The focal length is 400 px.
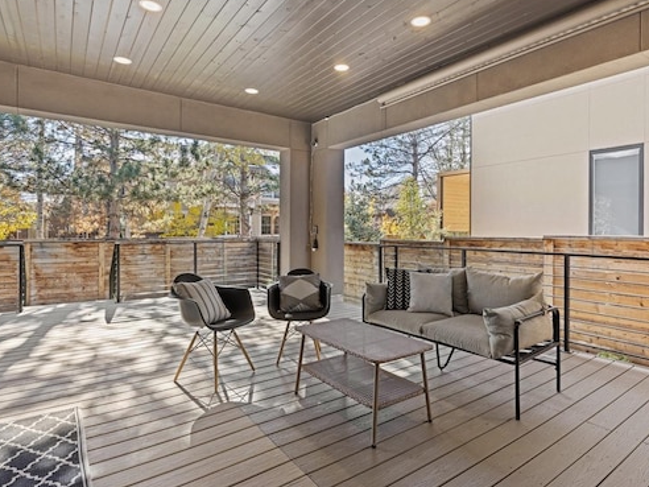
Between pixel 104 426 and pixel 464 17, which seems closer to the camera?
pixel 104 426

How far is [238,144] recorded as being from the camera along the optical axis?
6153 millimetres

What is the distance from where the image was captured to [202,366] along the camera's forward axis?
357cm

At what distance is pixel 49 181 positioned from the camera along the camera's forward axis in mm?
7233

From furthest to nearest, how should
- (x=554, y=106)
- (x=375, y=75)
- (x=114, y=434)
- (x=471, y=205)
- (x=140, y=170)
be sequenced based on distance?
(x=140, y=170)
(x=471, y=205)
(x=554, y=106)
(x=375, y=75)
(x=114, y=434)

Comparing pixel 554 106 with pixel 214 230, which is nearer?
pixel 554 106

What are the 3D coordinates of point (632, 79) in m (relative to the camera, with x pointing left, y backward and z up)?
(-3.83, -4.79, 2.03)

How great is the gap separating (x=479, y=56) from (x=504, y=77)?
320 mm

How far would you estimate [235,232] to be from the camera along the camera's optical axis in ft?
30.3

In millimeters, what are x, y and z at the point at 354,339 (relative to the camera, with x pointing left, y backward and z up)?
(-210, -2753, -662)

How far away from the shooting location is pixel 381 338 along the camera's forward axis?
2.79 m

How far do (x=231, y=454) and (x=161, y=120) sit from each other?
180 inches

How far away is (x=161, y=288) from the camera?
7.40 metres

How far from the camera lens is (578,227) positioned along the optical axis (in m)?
5.27

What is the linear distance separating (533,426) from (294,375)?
1.77 meters

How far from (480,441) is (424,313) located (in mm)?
1326

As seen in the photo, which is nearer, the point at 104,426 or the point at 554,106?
the point at 104,426

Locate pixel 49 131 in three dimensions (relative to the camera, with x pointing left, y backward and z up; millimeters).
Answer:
(4812, -7233, 1973)

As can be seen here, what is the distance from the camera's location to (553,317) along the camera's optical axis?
9.90 feet

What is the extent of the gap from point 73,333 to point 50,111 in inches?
101

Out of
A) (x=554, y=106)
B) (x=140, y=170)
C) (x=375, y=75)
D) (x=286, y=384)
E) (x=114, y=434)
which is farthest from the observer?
(x=140, y=170)

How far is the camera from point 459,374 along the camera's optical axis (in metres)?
3.31

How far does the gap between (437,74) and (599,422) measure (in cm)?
340
